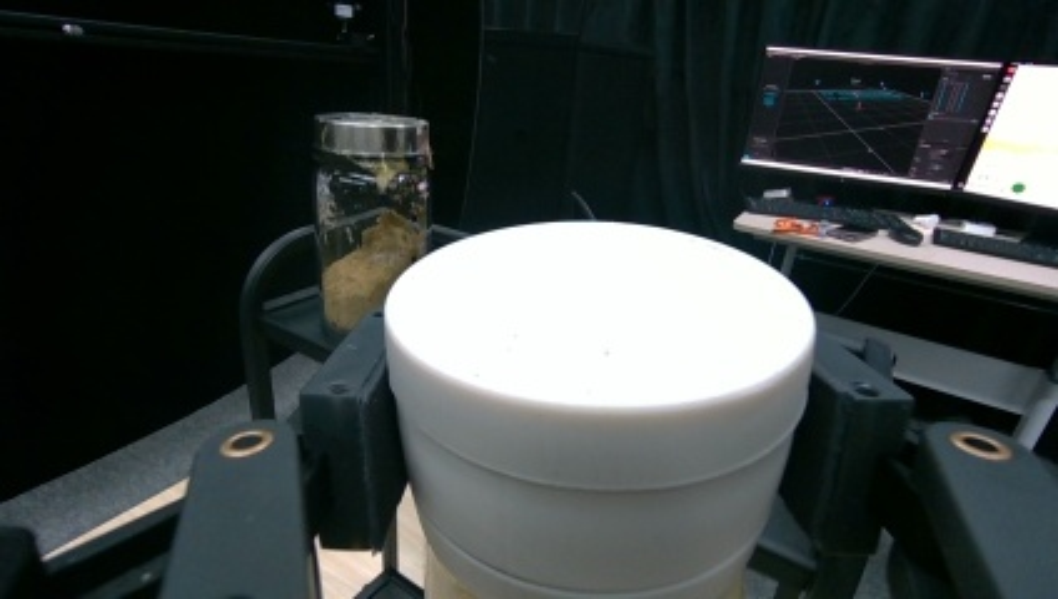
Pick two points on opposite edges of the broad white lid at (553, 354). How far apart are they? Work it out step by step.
Actual size ≈ 5.2 cm
Endpoints: (388, 354), (809, 354)
Size in the image = 809 − 388 = 421 px
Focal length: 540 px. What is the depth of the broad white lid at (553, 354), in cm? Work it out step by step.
Distance from the camera = focal length × actual size ÷ size in the image = 540 × 5.2 ÷ 421 = 6.7 cm
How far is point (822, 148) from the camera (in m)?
1.629
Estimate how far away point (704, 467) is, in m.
0.060
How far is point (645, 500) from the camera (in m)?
0.060
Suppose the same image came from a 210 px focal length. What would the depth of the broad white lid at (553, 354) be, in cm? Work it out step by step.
Distance from the camera = focal length × actual size ÷ size in the image = 210 × 5.2 ÷ 421 = 2.6 cm
